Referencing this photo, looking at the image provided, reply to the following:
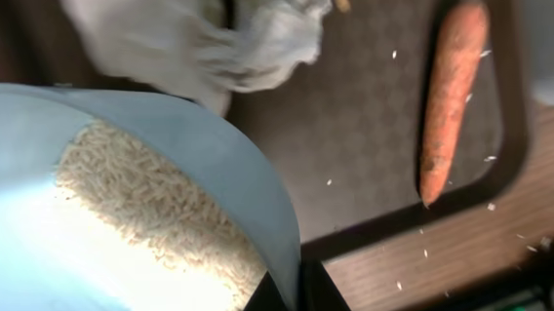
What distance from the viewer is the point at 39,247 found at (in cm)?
12.7

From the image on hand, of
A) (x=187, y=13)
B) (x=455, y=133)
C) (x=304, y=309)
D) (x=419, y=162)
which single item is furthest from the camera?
(x=419, y=162)

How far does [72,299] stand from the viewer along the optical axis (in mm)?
131

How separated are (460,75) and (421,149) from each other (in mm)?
55

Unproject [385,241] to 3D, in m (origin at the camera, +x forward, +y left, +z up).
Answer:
(0.212, -0.075, -0.059)

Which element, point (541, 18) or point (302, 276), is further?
point (541, 18)

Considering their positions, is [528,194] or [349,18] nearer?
[349,18]

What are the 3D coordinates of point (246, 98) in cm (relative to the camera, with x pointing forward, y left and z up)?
(20.0, 1.9, 3.5)

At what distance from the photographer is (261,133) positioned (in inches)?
8.05

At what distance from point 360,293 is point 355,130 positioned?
0.411 feet

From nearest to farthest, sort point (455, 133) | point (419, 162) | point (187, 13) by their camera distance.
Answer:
point (187, 13) < point (455, 133) < point (419, 162)

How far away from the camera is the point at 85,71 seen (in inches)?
7.45

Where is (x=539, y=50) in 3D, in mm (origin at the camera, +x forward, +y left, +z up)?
(200, -174, 70)

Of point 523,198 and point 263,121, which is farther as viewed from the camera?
point 523,198

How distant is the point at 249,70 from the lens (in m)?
0.16

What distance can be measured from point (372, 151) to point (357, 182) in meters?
0.02

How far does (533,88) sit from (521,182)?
72 mm

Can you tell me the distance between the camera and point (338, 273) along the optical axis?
23.1 cm

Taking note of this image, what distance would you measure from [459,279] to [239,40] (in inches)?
9.51

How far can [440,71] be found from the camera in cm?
19.3

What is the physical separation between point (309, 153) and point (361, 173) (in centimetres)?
3.9

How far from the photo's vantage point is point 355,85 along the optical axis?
0.674 ft

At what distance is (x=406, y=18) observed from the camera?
20.1 cm
